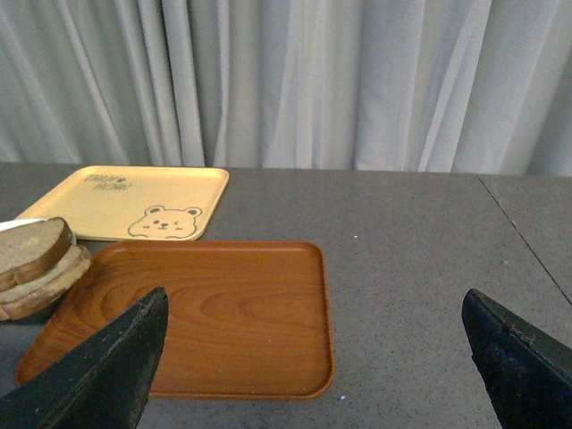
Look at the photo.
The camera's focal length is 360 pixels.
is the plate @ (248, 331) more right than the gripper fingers No
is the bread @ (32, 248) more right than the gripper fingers No
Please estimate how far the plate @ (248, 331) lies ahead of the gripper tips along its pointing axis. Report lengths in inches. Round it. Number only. 8
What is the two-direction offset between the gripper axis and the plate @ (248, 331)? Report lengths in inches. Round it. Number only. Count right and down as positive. (-2, 9)
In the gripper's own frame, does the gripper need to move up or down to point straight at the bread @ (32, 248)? down
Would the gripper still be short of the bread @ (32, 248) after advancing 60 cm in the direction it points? No
